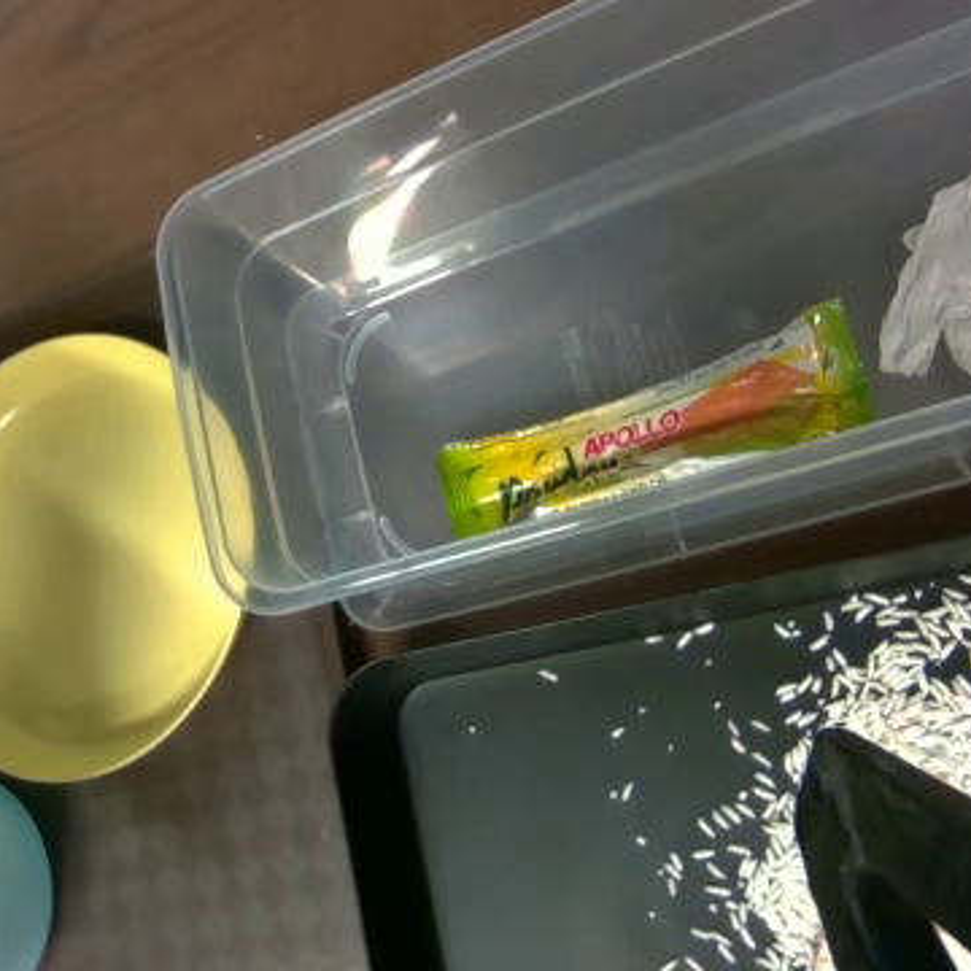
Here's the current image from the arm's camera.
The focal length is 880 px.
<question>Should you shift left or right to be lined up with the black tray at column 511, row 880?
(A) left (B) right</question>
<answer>(B)</answer>
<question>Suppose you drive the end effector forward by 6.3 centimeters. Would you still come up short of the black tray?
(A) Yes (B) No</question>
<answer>(A)</answer>
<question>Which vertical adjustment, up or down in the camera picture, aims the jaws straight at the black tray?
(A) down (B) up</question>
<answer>(A)</answer>
